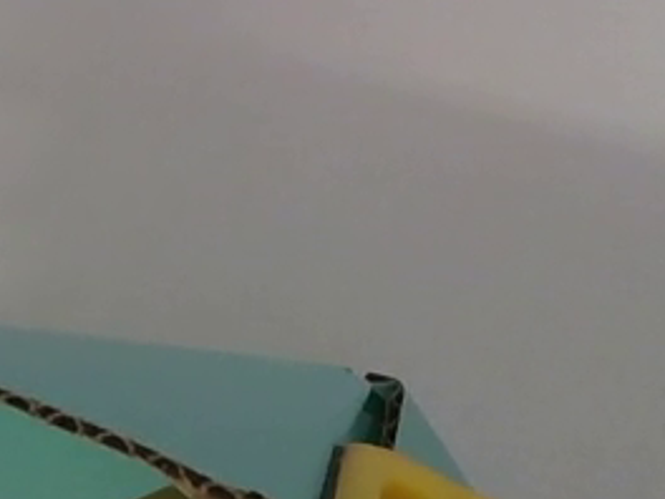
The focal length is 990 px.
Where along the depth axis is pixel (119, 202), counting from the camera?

approx. 250 mm

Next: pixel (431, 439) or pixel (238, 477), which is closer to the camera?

pixel (238, 477)

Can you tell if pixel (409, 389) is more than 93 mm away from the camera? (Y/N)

Y

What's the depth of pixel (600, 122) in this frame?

approx. 224 mm

